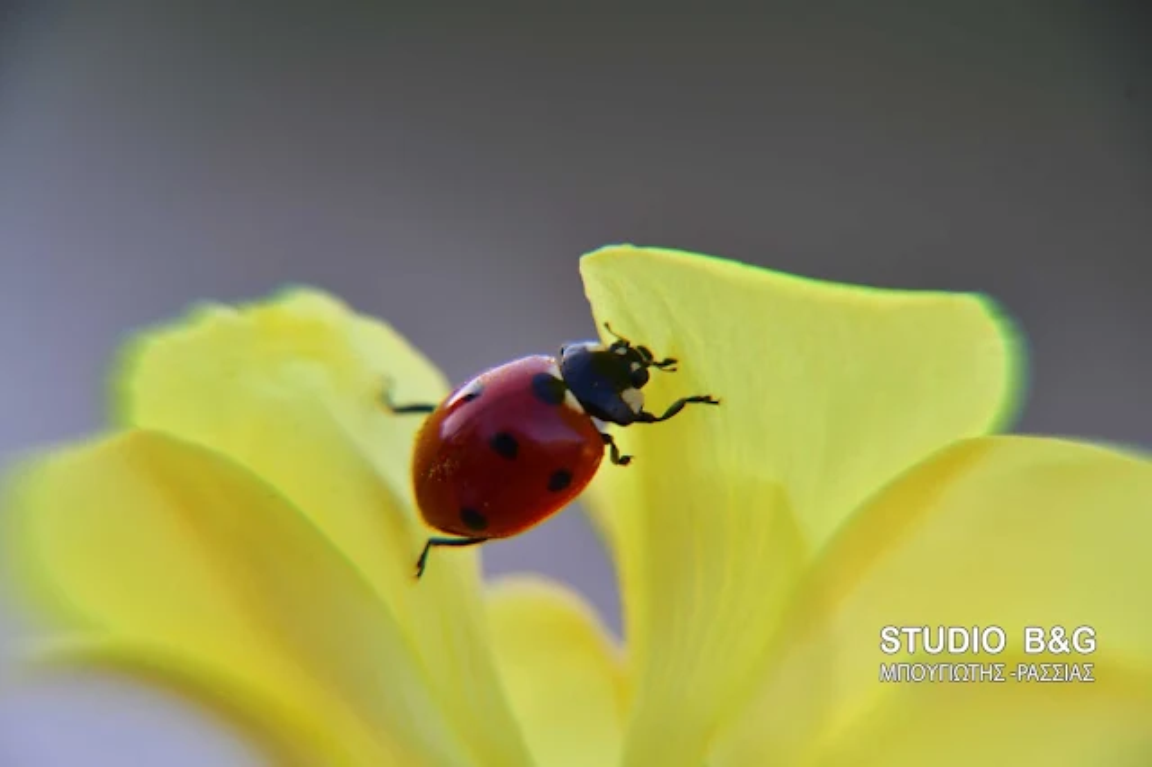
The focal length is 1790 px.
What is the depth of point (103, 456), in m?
0.048
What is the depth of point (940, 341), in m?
0.049
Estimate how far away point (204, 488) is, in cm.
4.9
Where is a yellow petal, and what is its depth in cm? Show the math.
Location: (762, 452)
Endpoints: (629, 762), (859, 290)
Apparent span = sqrt((859 - 629)^2 + (762 - 290)^2) = 525 px
Actual span ≈ 1.4 cm
Depth = focal length * actual span / apparent span = 1790 * 1.4 / 525 = 4.8 cm
